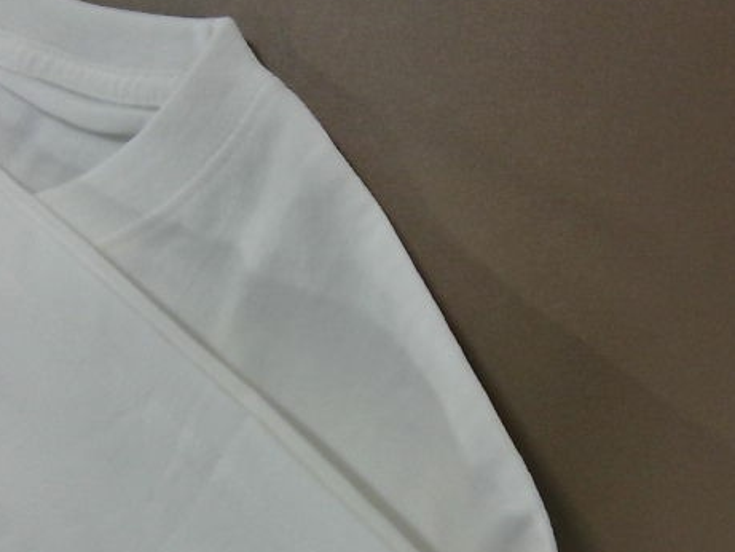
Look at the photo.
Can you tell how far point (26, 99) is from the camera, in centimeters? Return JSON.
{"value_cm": 22.7}
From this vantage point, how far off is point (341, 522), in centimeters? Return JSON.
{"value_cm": 18.4}
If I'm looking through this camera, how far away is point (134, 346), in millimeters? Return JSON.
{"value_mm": 214}
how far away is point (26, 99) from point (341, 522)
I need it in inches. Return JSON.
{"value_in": 6.1}
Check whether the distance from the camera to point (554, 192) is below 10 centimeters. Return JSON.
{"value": false}
